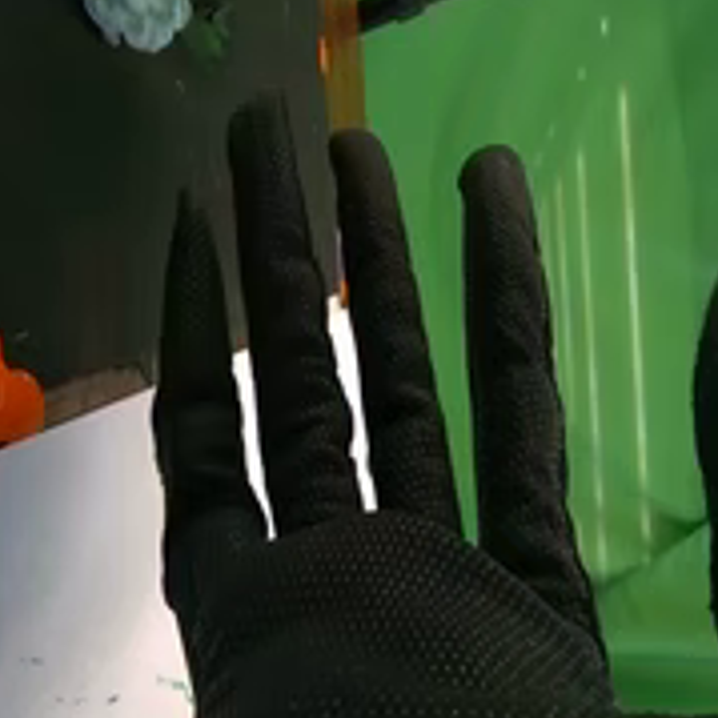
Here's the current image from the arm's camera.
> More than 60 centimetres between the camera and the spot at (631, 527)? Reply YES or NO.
YES
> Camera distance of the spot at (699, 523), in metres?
1.12 metres
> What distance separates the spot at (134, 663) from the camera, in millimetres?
169 millimetres
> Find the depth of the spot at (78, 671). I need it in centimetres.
15 centimetres
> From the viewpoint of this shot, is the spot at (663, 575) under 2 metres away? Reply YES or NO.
YES
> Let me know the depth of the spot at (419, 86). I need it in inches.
50 inches
